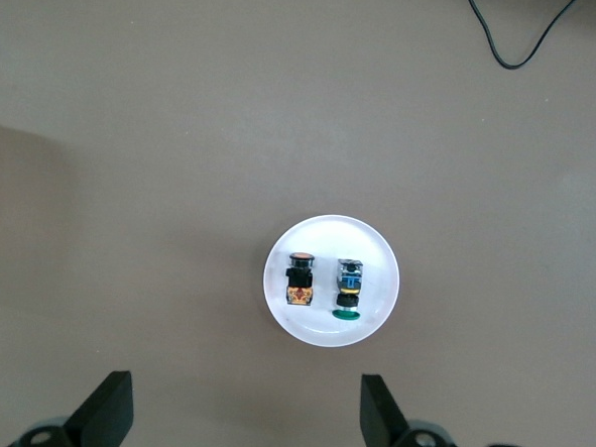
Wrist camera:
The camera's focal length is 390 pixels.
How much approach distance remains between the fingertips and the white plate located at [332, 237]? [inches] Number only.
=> 15.0
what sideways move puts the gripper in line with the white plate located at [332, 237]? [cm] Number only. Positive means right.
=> 9.3
